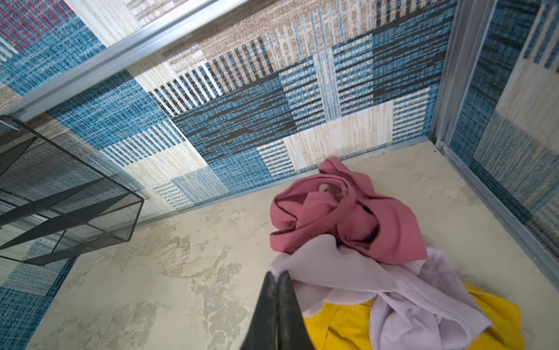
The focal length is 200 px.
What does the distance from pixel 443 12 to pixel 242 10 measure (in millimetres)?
327

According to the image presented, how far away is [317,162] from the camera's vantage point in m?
0.540

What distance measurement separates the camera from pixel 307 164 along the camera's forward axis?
0.543m

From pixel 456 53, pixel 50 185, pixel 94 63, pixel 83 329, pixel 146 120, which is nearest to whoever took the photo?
pixel 94 63

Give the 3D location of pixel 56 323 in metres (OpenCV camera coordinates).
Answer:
(-0.592, 0.380, 0.528)

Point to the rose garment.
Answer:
(357, 218)

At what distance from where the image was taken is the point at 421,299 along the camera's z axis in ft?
0.707

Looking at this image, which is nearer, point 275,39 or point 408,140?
point 275,39

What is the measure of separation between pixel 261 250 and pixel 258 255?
1.1cm

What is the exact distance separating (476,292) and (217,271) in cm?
44.8

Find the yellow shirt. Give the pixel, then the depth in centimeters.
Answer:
[341,329], 28.7 centimeters

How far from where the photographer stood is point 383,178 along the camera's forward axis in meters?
0.438

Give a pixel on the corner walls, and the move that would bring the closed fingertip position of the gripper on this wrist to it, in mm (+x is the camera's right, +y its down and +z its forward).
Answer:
(272, 106), offset (-7, -184, 330)

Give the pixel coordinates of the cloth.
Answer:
(348,273)

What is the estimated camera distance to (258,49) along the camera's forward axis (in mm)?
347

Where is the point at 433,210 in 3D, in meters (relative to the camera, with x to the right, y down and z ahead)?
(0.290, 0.065, 0.363)

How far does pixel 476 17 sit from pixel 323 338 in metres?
0.516

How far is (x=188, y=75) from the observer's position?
14.66 inches

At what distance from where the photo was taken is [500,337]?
23.1 centimetres

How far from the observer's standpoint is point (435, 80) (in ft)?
1.304

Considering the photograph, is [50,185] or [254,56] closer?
[254,56]
